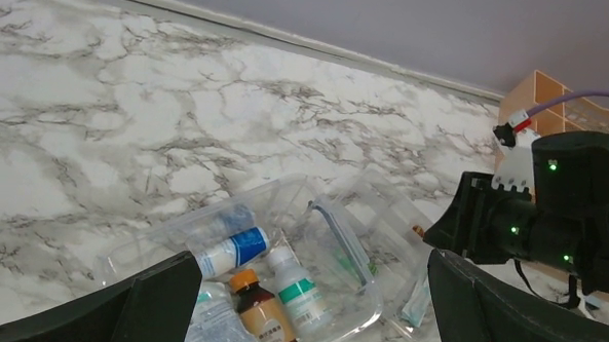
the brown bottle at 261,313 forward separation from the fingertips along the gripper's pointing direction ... 102 mm
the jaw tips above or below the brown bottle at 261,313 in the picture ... Above
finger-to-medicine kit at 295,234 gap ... 366 mm
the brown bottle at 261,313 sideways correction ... Left by 65 mm
